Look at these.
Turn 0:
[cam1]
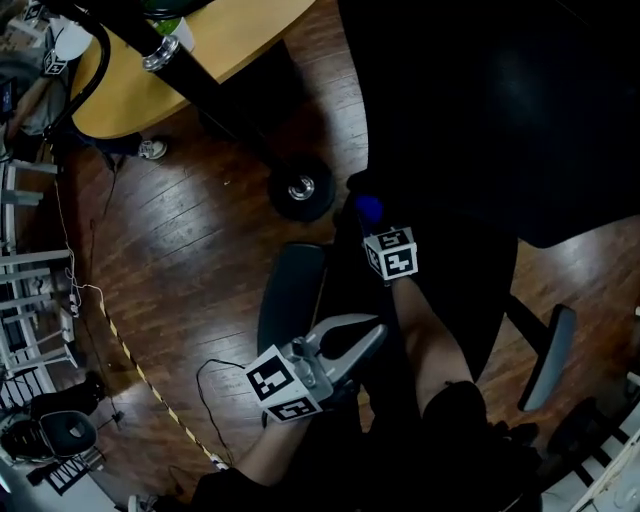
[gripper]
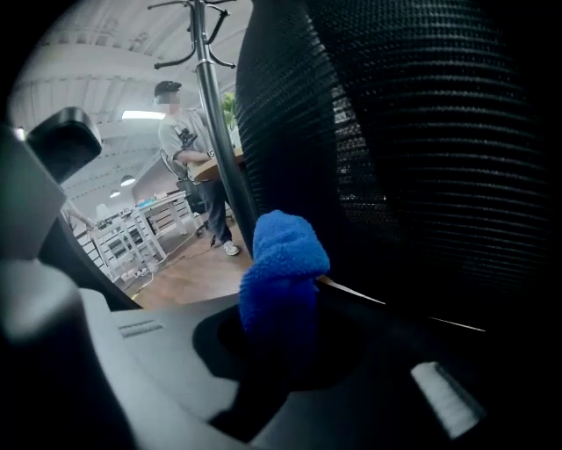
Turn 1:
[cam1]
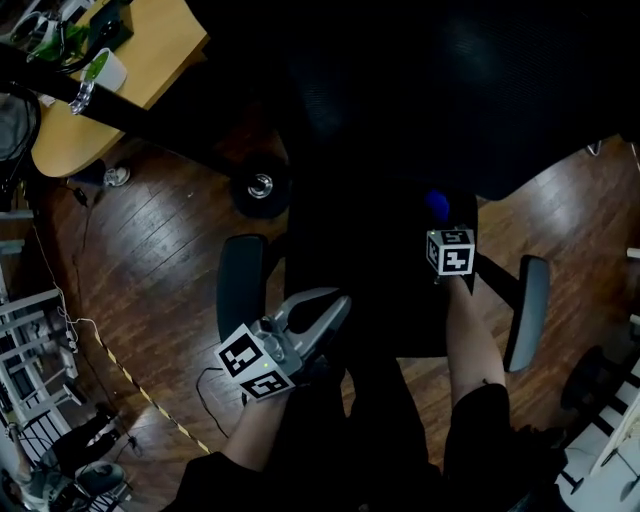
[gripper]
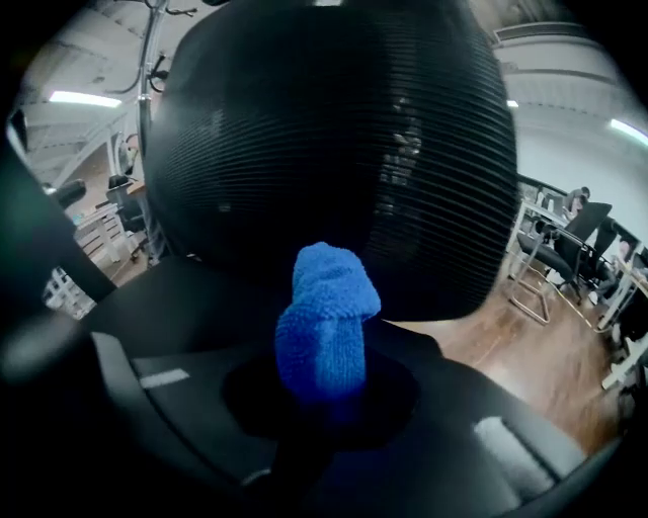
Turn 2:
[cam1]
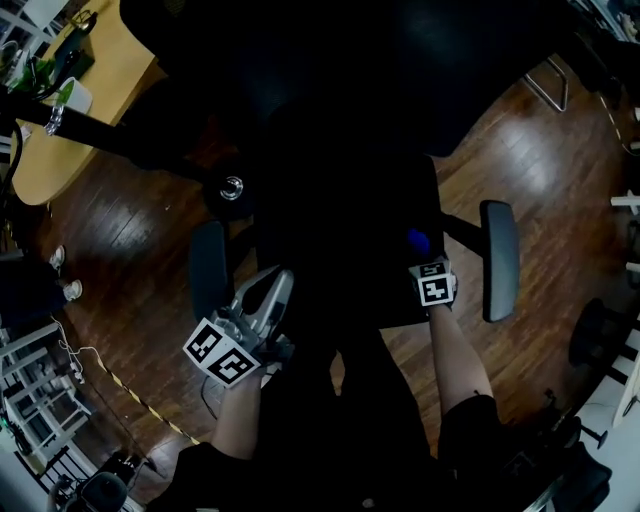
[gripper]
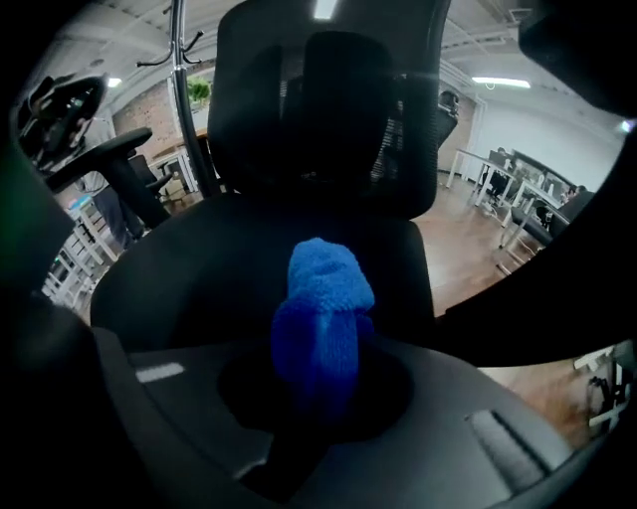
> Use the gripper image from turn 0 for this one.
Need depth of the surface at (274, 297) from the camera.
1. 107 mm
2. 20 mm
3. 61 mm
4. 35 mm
3
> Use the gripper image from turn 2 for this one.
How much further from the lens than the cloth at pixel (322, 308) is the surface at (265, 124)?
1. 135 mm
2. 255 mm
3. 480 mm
1
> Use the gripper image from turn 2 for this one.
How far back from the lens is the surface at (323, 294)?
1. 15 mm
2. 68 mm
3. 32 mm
2
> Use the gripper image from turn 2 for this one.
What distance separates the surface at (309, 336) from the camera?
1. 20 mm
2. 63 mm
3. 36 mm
2
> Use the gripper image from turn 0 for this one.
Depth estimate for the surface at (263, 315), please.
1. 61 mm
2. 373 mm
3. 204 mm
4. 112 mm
1
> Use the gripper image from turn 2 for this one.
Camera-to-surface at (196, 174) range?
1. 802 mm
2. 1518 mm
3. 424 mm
3
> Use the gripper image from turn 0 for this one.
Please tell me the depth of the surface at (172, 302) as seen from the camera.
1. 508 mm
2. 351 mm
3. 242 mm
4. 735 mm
4
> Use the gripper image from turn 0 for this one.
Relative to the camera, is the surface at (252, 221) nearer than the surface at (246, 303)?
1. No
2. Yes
1
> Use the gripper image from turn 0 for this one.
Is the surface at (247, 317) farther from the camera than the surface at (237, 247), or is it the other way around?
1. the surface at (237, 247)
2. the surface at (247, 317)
1
